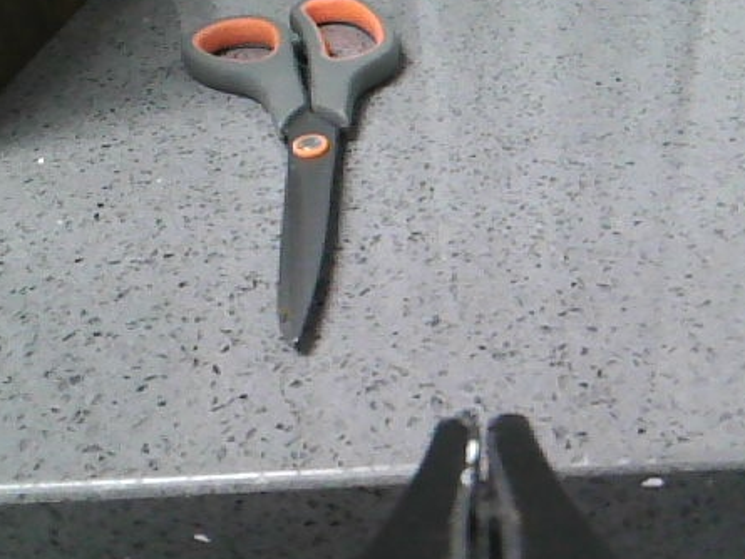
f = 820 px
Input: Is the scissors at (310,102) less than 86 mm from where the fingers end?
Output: no
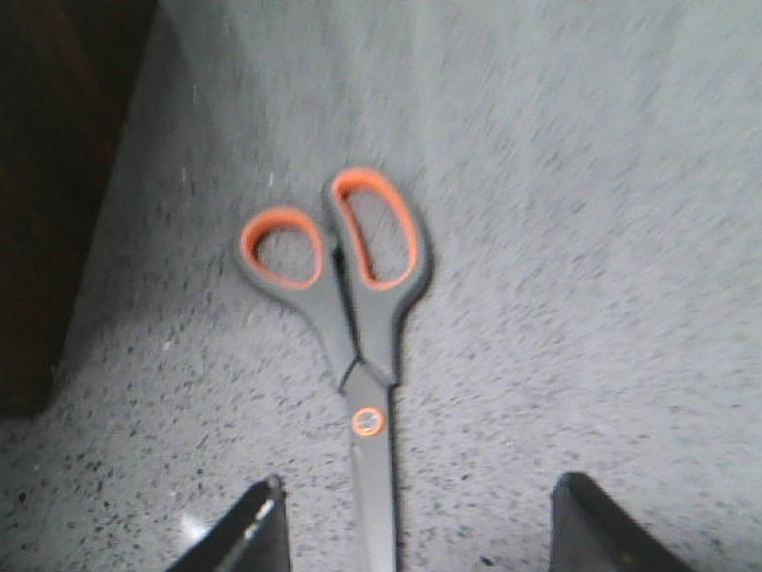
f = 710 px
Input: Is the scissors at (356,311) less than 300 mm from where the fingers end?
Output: yes
